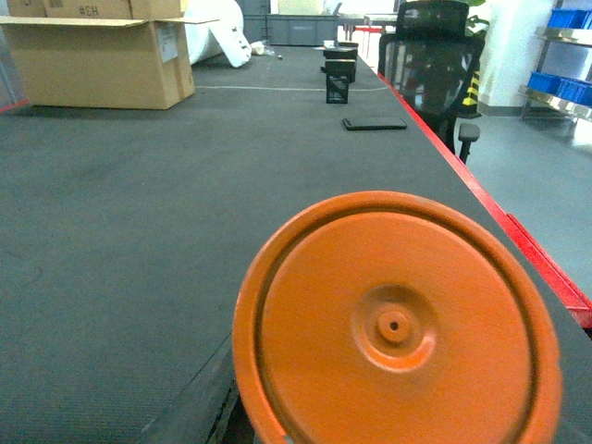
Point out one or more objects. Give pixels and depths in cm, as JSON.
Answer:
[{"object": "round orange cap", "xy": [398, 323], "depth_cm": 6.7}]

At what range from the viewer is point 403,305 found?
0.219 feet

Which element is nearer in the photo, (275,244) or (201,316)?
(275,244)

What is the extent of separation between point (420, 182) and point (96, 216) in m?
0.58

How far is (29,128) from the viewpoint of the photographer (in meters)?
0.98

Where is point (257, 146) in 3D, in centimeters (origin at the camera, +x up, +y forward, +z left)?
(20.0, 88.6, 10.5)

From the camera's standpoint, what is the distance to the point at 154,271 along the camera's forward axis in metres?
0.47

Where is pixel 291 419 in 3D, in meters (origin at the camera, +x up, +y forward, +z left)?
(-0.033, 0.064, 0.002)

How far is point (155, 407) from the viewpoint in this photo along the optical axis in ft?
1.05

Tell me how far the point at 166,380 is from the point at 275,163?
1.768 ft

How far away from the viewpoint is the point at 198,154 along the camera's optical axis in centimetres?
83.2

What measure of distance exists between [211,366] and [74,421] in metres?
0.33

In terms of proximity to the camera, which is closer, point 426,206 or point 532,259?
point 426,206

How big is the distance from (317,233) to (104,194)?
2.284 feet

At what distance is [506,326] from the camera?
64 millimetres

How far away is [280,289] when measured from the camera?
6.7cm

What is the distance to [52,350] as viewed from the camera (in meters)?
0.37

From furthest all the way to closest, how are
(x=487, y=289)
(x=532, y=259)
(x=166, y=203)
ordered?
(x=166, y=203) → (x=532, y=259) → (x=487, y=289)
